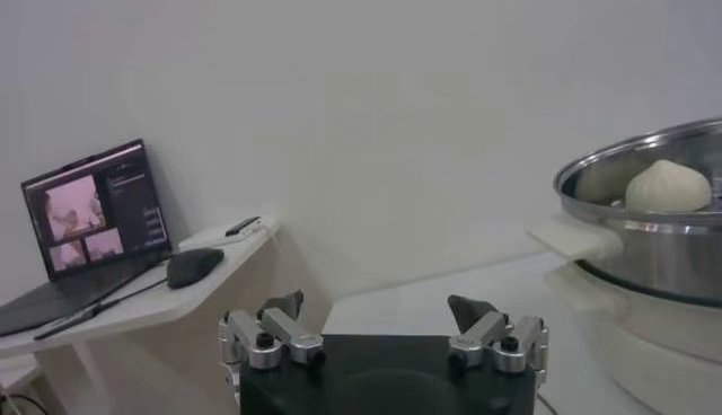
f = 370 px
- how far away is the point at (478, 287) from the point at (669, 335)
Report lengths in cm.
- around 37.0 cm
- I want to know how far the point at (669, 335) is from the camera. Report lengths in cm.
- around 30.7 cm
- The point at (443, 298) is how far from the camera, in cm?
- around 67.4 cm
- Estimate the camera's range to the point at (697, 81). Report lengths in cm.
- around 59.2 cm
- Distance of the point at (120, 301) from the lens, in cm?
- around 56.4 cm
